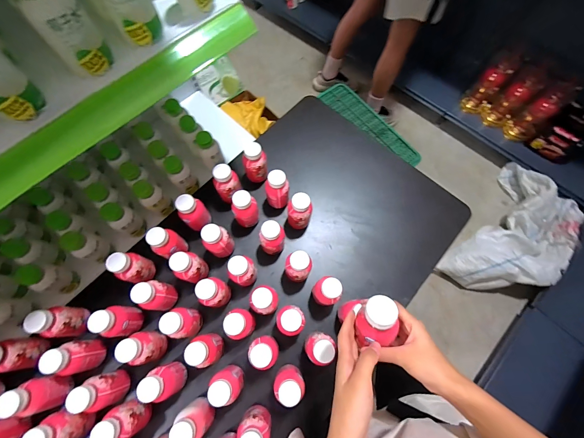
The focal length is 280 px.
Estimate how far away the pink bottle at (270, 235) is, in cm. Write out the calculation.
Edge pixels: (271, 220), (271, 254)
Real size ≈ 8.1 cm
Size in the image = 254 - 220 = 34 px
Depth = focal length * real size / size in the image = 280 * 8.1 / 34 = 66.7 cm
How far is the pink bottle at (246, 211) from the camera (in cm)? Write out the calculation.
Edge pixels: (244, 189), (244, 227)
Real size ≈ 8.9 cm
Size in the image = 227 - 189 = 38 px
Depth = focal length * real size / size in the image = 280 * 8.9 / 38 = 65.6 cm
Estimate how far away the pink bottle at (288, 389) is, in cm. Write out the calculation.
Edge pixels: (288, 364), (288, 408)
Real size ≈ 8.5 cm
Size in the image = 408 - 364 = 44 px
Depth = focal length * real size / size in the image = 280 * 8.5 / 44 = 54.1 cm
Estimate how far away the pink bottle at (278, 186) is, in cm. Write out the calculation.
Edge pixels: (277, 169), (277, 209)
Real size ≈ 9.8 cm
Size in the image = 209 - 169 = 40 px
Depth = focal length * real size / size in the image = 280 * 9.8 / 40 = 68.6 cm
